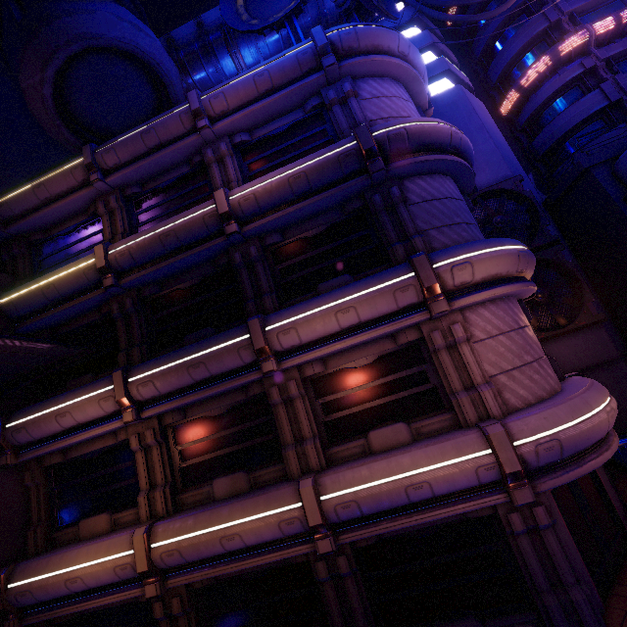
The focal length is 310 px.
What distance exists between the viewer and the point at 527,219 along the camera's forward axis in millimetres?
16484

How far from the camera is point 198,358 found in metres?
9.50

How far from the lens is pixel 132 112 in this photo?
13.9 meters

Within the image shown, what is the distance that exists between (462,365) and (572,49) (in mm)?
26312

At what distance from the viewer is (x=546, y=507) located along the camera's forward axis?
24.6ft

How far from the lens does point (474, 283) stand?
28.6 feet

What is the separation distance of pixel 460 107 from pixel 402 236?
49.6 feet

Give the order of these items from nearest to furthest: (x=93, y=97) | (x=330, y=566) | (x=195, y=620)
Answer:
1. (x=330, y=566)
2. (x=195, y=620)
3. (x=93, y=97)

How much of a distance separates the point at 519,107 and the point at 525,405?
26.7 metres

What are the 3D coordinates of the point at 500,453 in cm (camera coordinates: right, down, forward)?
(428, 320, 719)

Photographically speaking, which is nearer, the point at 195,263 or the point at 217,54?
the point at 195,263

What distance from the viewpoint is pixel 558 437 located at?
7215mm

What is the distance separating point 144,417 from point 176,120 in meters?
10.8

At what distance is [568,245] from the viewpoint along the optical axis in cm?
1834

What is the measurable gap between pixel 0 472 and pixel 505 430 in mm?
15401

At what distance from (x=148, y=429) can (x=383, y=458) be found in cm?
745

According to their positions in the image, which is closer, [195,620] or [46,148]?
[195,620]

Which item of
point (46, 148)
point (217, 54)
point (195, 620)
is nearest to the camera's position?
point (195, 620)

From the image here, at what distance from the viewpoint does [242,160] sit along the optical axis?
12227 mm

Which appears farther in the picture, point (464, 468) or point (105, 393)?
point (105, 393)

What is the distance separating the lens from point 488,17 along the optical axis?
65.6 feet

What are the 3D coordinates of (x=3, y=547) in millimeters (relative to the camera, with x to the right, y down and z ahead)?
(-9736, 7337, 9844)

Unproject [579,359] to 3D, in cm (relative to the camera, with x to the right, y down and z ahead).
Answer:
(1279, 219, 1508)
